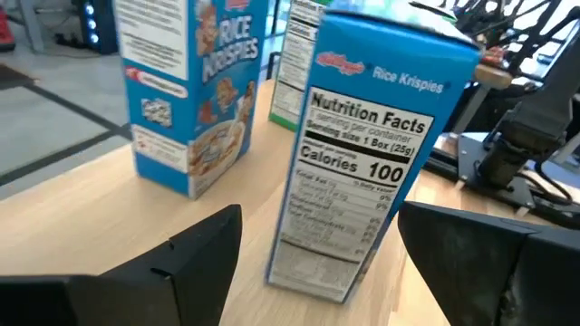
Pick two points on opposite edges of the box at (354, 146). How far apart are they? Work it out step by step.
True size ≈ 4.1 cm
Edge pixels: (297, 131), (421, 165)
Size in pixels = √((421 − 297)² + (165 − 131)²) = 129 px
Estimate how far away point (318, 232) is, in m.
0.115
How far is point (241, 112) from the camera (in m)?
0.189
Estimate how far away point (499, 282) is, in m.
0.061
